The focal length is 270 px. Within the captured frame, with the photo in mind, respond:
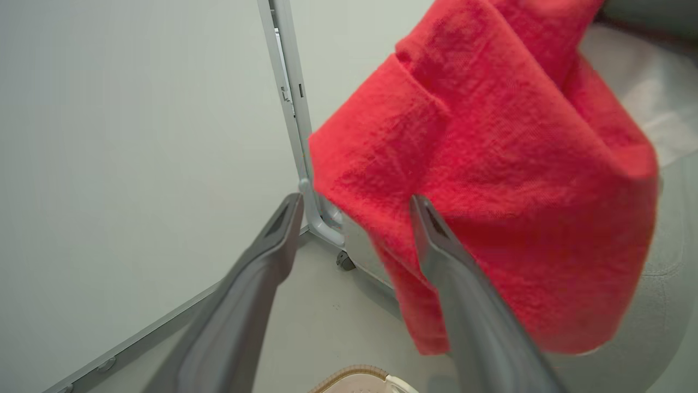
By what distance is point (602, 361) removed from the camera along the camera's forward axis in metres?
0.30

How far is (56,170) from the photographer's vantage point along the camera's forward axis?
421mm

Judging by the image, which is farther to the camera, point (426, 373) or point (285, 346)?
point (285, 346)

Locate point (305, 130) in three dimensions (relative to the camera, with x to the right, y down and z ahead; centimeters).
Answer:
(-12.4, -16.3, 75.8)

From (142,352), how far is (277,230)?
805 mm

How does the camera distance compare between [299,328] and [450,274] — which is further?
[299,328]

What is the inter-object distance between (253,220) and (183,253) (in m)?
0.18

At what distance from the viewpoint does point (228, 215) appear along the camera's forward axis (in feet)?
2.17

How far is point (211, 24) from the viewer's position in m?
0.53

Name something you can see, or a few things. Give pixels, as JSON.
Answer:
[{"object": "hanging garment", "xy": [491, 164]}]

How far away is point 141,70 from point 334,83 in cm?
47.3

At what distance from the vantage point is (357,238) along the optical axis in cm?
58.5

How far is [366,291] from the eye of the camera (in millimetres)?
697

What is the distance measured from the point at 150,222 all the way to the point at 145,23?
0.38m

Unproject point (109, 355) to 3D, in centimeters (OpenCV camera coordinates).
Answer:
(-51.6, 35.9, 54.3)

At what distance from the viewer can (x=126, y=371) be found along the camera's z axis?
57.4 centimetres

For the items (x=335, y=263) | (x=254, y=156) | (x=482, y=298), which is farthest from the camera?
(x=335, y=263)

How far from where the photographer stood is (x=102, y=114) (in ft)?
1.47
